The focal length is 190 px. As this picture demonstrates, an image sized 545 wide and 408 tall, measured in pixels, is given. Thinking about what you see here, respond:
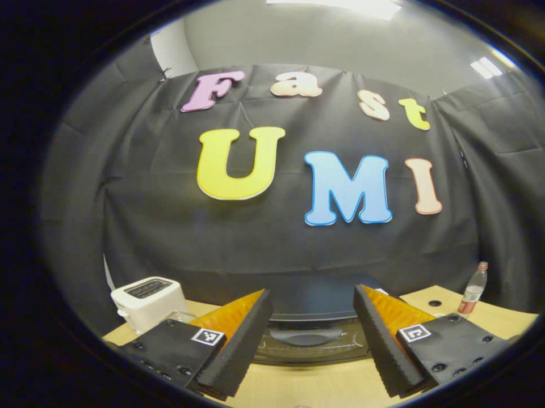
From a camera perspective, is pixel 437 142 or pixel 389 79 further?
pixel 389 79

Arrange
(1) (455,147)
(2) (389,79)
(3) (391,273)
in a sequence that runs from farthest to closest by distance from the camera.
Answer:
(2) (389,79), (1) (455,147), (3) (391,273)

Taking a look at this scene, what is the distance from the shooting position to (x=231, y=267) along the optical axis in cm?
61.5

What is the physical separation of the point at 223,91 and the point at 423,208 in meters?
1.25

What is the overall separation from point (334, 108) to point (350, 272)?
0.86 meters

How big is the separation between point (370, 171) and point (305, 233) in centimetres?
40.2

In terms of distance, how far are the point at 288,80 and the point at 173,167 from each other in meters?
0.81

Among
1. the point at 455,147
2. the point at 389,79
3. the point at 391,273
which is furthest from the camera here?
the point at 389,79

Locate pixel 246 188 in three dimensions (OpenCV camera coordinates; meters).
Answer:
(-0.096, -0.061, 0.649)

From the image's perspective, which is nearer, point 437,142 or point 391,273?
point 391,273

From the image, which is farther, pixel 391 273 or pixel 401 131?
pixel 401 131

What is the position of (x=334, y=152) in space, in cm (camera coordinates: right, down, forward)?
(24.9, -24.4, 69.1)

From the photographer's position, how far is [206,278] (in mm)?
610

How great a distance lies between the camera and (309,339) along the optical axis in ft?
0.74

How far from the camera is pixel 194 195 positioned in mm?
645

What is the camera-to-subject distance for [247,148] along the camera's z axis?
2.296ft

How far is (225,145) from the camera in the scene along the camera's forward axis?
69.7 cm

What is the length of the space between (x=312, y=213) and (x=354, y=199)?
181 mm

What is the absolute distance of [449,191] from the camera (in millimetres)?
619

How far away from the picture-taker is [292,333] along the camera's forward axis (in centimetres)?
24.1

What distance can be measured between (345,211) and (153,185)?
798mm

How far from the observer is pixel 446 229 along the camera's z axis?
570mm

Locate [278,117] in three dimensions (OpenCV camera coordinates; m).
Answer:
(0.010, -0.447, 0.740)
